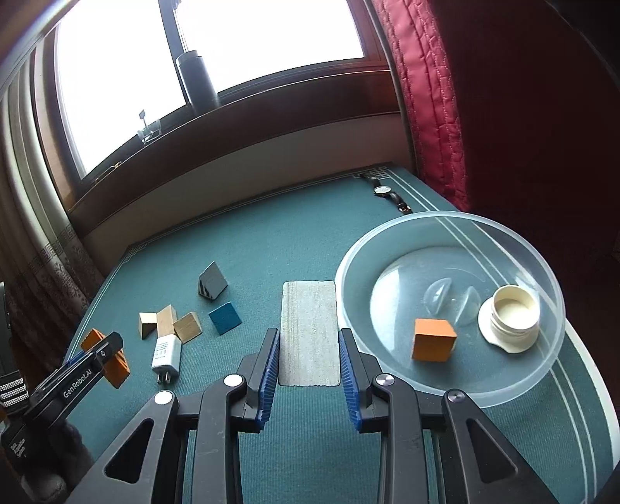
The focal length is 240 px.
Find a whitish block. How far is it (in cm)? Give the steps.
Pixel: (309, 326)
Edges: (280, 333), (337, 333)
Size in the image = 337 − 280 = 57 px
Actual size ≈ 2.8 cm
Depth = focal length × actual size / size in the image = 240 × 2.8 / 57 = 11.8 cm
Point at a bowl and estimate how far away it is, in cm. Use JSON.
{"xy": [429, 264], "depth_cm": 24.4}
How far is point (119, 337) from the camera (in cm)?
17.2
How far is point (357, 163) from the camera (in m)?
0.518
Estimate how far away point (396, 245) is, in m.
0.265
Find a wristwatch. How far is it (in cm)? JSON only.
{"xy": [384, 191], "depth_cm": 38.3}
